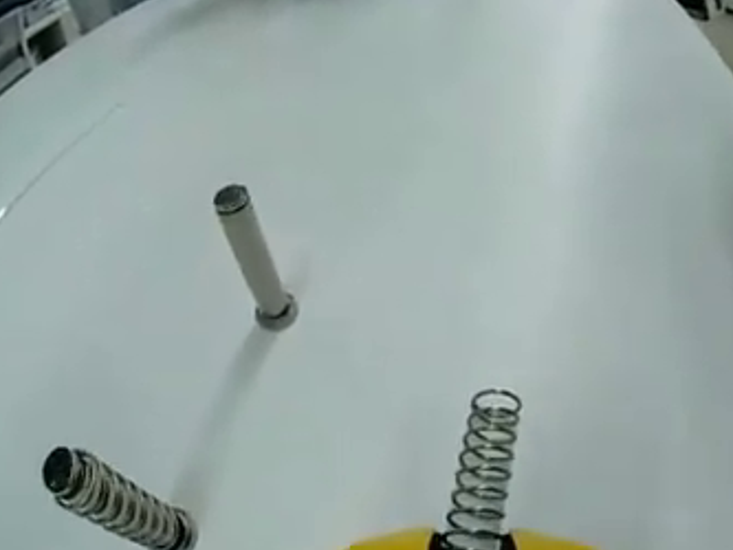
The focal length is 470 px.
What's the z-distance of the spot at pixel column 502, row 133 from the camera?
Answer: 25.0 cm
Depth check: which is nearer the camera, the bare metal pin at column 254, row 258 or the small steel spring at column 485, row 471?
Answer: the small steel spring
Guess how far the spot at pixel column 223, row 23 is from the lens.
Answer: 52.9 cm
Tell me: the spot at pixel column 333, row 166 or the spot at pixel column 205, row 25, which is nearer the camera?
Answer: the spot at pixel column 333, row 166
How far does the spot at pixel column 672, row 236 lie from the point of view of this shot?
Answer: 18.0 cm
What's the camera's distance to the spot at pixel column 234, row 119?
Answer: 30.4 cm
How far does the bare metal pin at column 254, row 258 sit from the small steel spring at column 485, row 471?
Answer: 9.9 cm
